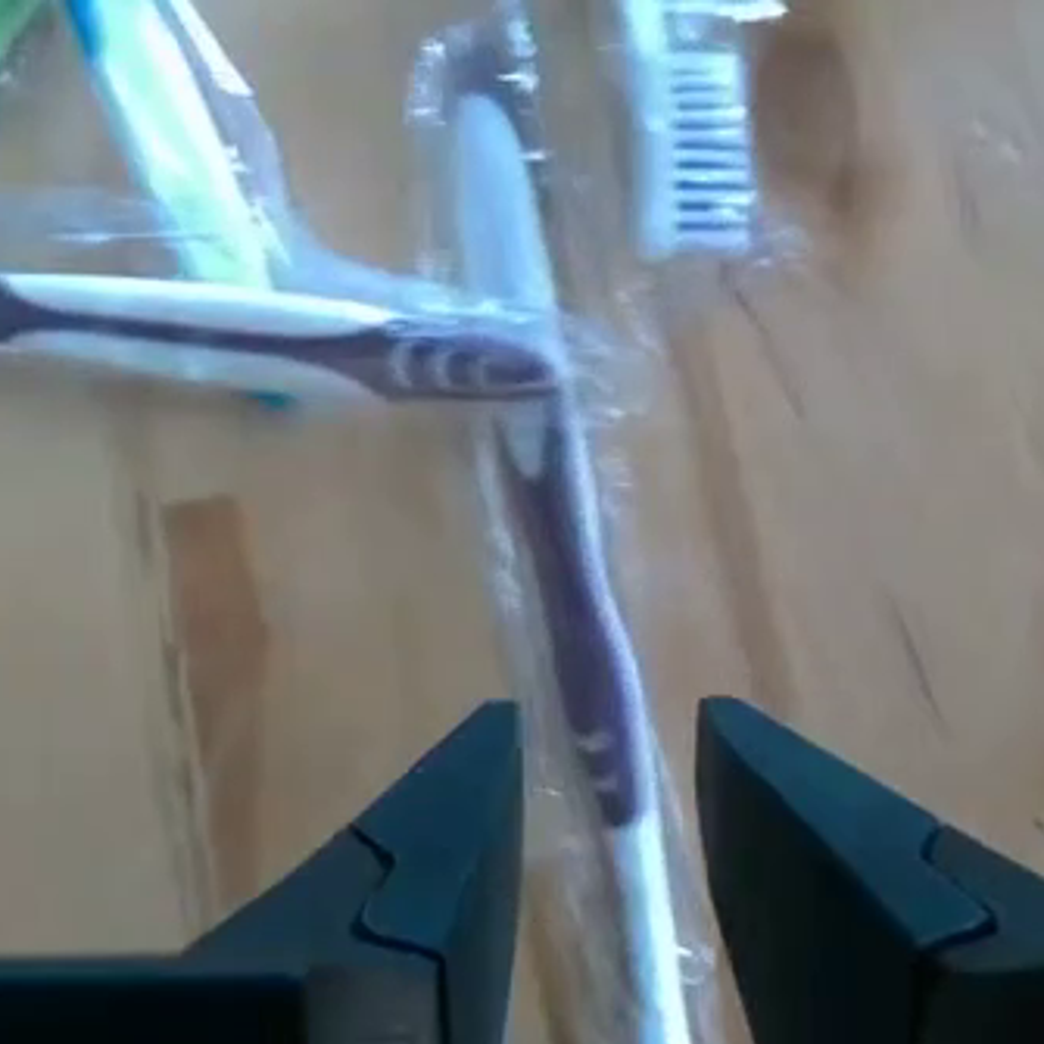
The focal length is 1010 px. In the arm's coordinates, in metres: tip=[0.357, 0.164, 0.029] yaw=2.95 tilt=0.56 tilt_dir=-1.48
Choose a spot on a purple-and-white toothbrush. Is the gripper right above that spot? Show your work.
Purple-and-white toothbrush: pixel (556, 469)
Spot straight below the gripper: (642, 733)
Gap right in the picture ~ -0.011 m
Gap up in the picture ~ 0.037 m
Picture right, in the arm's axes = (cos(yaw), sin(yaw)) = (cos(2.95), sin(2.95)) = (-0.982, 0.190)
Picture up, in the arm's axes = (-sin(yaw), cos(yaw)) = (-0.190, -0.982)
Move = gap right * picture right + gap up * picture up = -0.011 * (-0.982, 0.190) + 0.037 * (-0.190, -0.982) = (0.004, -0.038) m
Goal = tip + move = (0.357, 0.164) + (0.004, -0.038) = (0.361, 0.126) m
Length of the move = sqrt(0.004**2 + (-0.038)**2) = 0.038 m
Lined up (within 0.02 m)? 0.038 >= 0.02, so no
